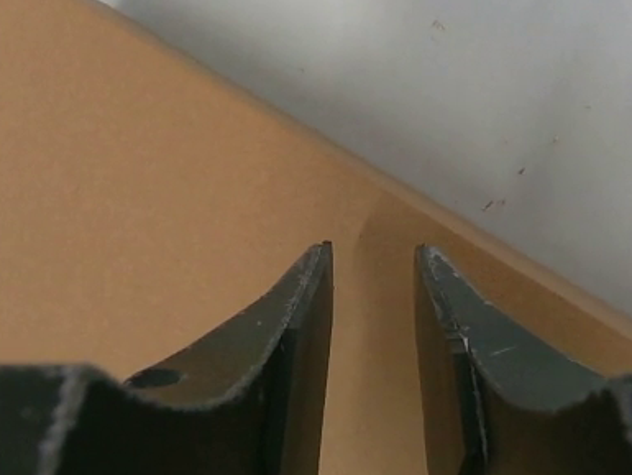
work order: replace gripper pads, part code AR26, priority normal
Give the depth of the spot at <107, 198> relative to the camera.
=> about 8.1 in
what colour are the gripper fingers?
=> the gripper fingers are black.
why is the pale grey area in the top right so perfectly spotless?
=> it isn't, it has some small dark marks
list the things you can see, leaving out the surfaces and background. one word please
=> gripper
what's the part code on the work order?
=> it's AR26
